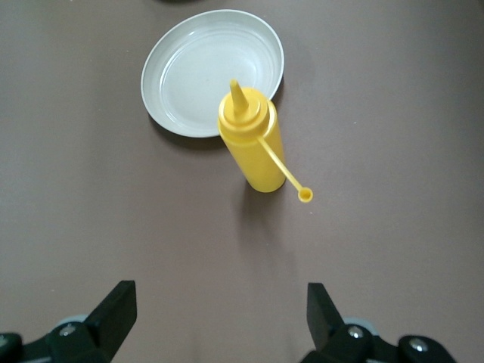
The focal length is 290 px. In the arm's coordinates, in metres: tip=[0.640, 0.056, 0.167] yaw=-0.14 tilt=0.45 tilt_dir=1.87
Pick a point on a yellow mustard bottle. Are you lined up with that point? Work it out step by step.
Yellow mustard bottle: pixel (247, 115)
Going straight down, the gripper lands at: (263, 279)
Error right in the image ≈ 0.013 m (as if seen from straight overhead; perspective puts the point's pixel left of the landing spot)
Error up in the image ≈ 0.117 m
Image right, in the arm's axes = (cos(yaw), sin(yaw)) = (cos(-0.14), sin(-0.14)) = (0.990, -0.140)
Image up, in the arm's axes = (-sin(yaw), cos(yaw)) = (0.140, 0.990)
Move = error right × image right + error up × image up = 0.013 × (0.990, -0.140) + 0.117 × (0.140, 0.990) = (0.029, 0.114) m
New position = tip + move = (0.640, 0.056) + (0.029, 0.114) = (0.669, 0.170) m
Length of the move = √(0.029² + 0.114²) = 0.118 m
Lined up (within 0.02 m)? 0.118 ≥ 0.02, so no
